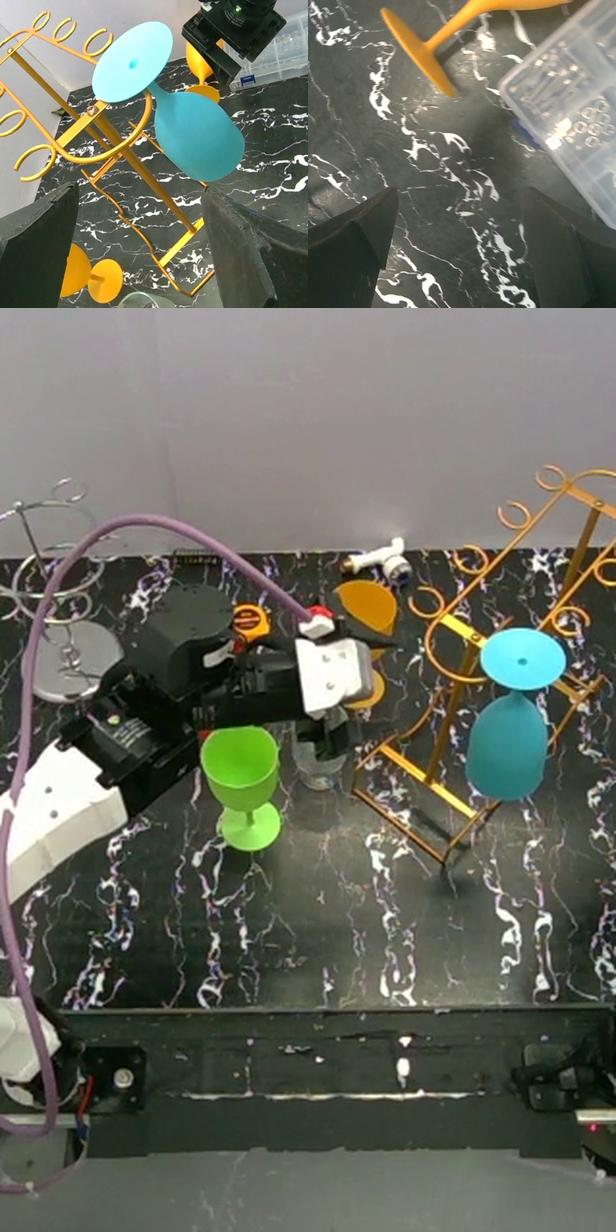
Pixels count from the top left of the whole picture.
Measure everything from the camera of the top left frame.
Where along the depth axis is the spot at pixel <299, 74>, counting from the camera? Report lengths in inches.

21 inches

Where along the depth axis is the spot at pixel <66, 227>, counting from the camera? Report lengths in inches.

5 inches

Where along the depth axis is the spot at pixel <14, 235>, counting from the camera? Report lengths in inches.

3 inches

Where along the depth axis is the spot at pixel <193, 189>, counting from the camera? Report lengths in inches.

20 inches

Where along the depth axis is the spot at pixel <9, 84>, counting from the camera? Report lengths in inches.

27 inches

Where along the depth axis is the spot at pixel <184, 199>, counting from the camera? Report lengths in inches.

20 inches

